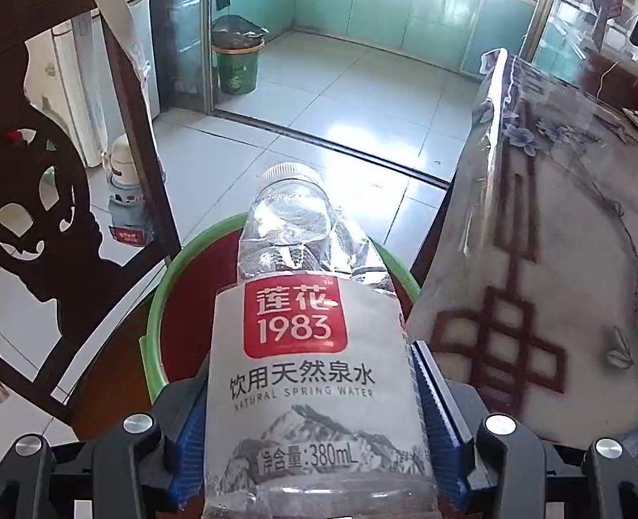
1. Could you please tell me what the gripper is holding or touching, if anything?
The gripper is holding a clear plastic water bottle with a white and red label.
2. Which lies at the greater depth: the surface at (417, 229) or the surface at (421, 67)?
The surface at (421, 67)
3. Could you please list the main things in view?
Plastic bottle, gripper, chair, table, bins, tiled floor
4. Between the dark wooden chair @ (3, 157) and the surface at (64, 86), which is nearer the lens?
The dark wooden chair @ (3, 157)
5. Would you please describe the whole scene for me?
A gripper holds a labelled plastic water bottle above a round container with a green rim and a red inside. A dark carved wooden chair stands on the left, and a table with a patterned cover under clear plastic is on the right. Behind them is a pale tiled floor, with a green bin near a doorway.
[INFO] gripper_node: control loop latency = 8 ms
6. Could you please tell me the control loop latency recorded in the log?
The recorded control loop latency is 8 ms.
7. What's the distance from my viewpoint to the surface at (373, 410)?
7.4 cm
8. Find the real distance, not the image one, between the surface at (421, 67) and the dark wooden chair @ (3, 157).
257.1 cm
